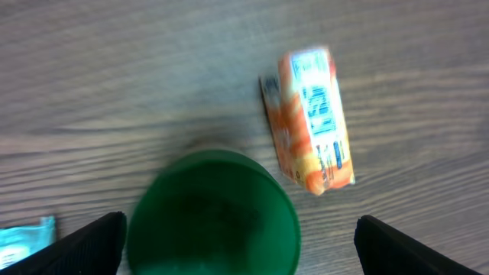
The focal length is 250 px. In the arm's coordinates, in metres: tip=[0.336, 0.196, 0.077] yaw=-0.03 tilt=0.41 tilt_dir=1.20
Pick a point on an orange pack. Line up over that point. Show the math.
Orange pack: pixel (299, 90)
Going straight down, the gripper lands at: (226, 180)
Offset right in the image ≈ 0.033 m
Offset up in the image ≈ 0.057 m
Image right, in the arm's axes = (cos(yaw), sin(yaw)) = (cos(-0.03), sin(-0.03)) = (1.000, -0.030)
Image up, in the arm's axes = (-sin(yaw), cos(yaw)) = (0.030, 1.000)
Move = offset right × image right + offset up × image up = 0.033 × (1.000, -0.030) + 0.057 × (0.030, 1.000) = (0.035, 0.056) m
Goal = tip + move = (0.336, 0.196) + (0.035, 0.056) = (0.371, 0.252) m
Length of the move = √(0.035² + 0.056²) = 0.066 m
Lined up before moving (within 0.02 m)? 0.066 ≥ 0.02, so no
